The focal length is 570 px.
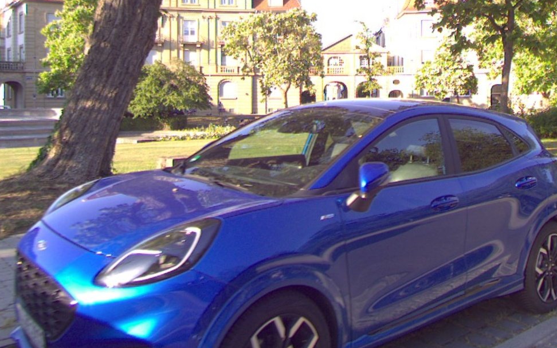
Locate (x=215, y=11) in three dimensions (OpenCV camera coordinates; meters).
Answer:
(-8.80, -21.56, 76.96)

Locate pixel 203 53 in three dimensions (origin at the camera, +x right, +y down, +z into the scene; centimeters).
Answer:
(-1029, -1601, 7727)

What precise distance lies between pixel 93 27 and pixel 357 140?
617 centimetres

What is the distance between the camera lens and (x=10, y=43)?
7434 cm

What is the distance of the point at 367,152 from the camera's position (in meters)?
3.20

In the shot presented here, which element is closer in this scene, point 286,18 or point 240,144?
point 240,144

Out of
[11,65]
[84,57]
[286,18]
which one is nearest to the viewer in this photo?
[84,57]

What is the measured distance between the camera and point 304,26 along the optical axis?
58161 millimetres

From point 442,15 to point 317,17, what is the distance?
4817 centimetres

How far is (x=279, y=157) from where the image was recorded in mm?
4364

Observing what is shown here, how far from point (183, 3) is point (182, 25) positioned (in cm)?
286

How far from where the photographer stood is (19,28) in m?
72.5

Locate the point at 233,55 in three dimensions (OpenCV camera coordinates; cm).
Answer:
(-532, -1342, 6603)

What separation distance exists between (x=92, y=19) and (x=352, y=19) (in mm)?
55989

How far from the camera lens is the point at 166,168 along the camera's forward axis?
3.92m

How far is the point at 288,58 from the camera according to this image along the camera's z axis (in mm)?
68109

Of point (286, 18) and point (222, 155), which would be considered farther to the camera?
point (286, 18)

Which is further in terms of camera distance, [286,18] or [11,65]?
[11,65]

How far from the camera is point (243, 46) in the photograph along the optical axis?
65.5 meters

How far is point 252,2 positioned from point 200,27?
26.7 feet

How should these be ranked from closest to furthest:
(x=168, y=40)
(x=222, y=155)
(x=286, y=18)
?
(x=222, y=155)
(x=286, y=18)
(x=168, y=40)

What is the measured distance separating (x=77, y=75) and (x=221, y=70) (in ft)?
233

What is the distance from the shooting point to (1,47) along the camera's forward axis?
77788 millimetres
